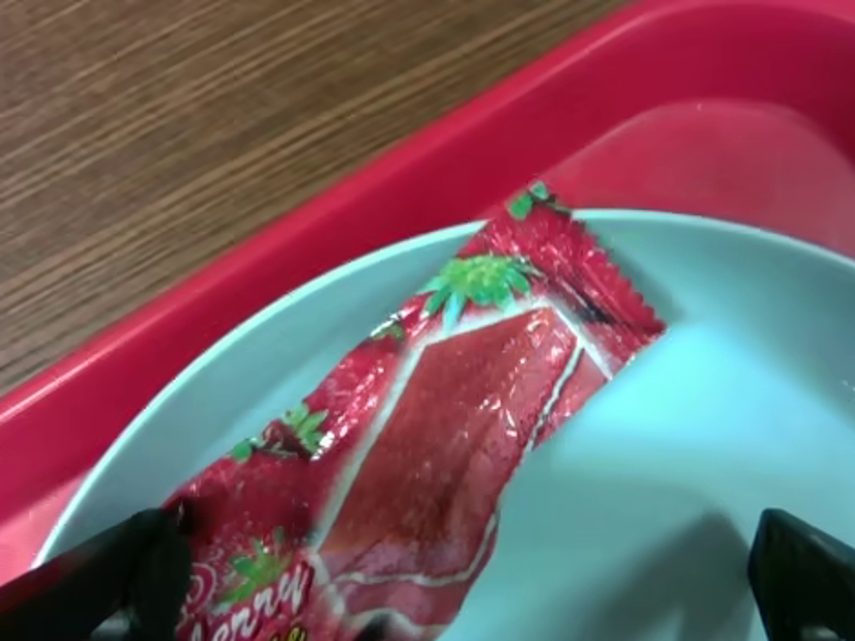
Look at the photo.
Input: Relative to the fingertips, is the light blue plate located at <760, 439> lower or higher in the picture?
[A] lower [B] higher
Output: [B] higher
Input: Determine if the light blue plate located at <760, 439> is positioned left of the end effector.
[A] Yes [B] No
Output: [B] No
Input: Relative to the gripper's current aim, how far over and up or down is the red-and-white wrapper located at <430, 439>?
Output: Left by 0.5 centimetres, up by 1.8 centimetres
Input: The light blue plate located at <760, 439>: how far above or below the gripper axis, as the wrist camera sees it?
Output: Up by 1.3 centimetres
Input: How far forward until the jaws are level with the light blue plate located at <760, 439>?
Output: 1.0 centimetres
